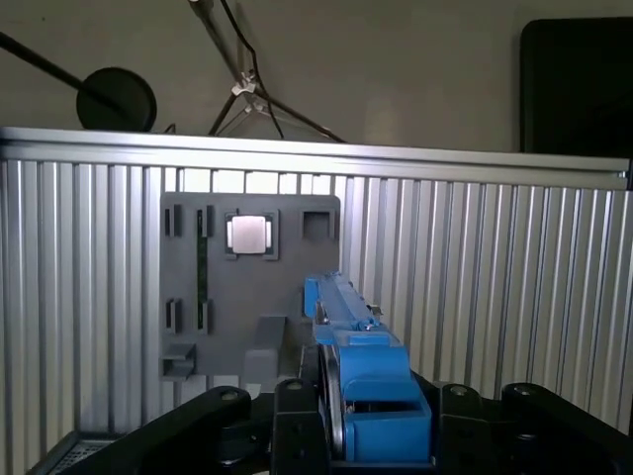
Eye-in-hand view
From where this photo was taken, how far away is the grey fixture plate at [252, 287]? (Unit: centimetres) Leave out the unit.
45.8
From where this photo was taken, how far away is point [538, 283]? (Unit: centimetres) Leave out the unit.
48.4
From where this photo was taken, how far away is point [441, 100]? (Unit: centimetres) Leave out the unit.
127.5
From where this photo was taken, how far away is point [542, 111]? (Unit: centimetres) Leave out the unit.
121.9
